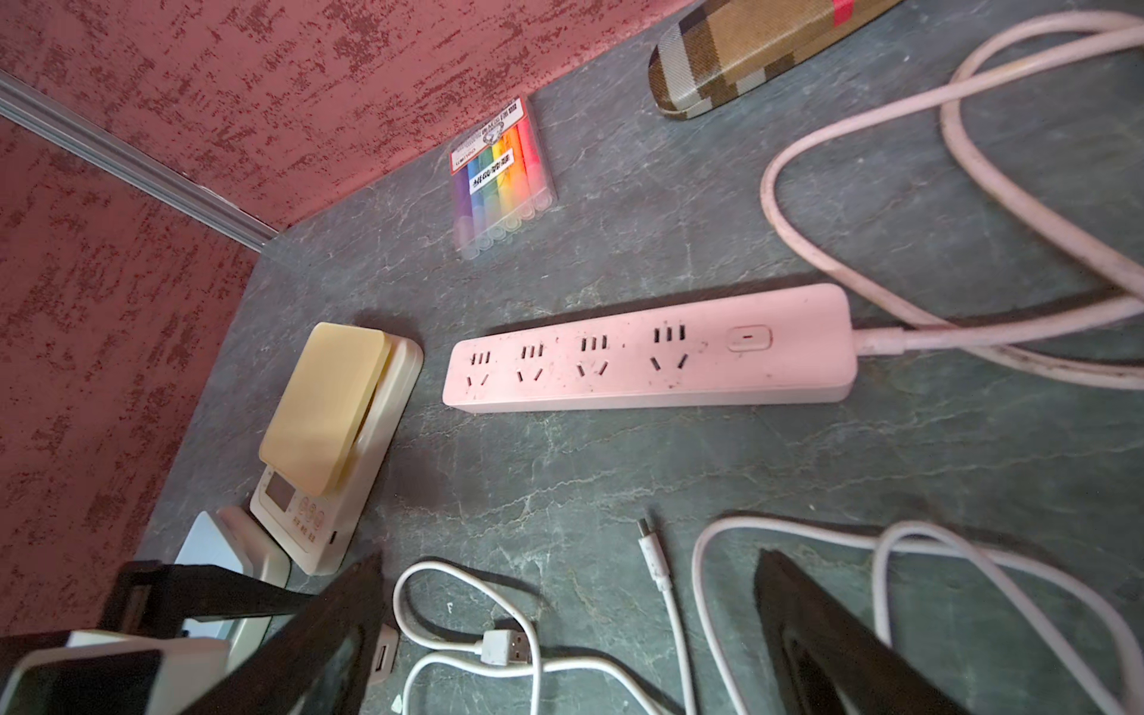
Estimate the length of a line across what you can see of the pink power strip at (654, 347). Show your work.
Real size ~ 22.6 cm
Endpoints: (451, 354), (851, 342)
Apparent size = sqrt((851 - 451)**2 + (354 - 342)**2) = 400 px
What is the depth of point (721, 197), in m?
0.25
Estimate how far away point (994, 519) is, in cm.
14.3
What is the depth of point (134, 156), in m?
0.56
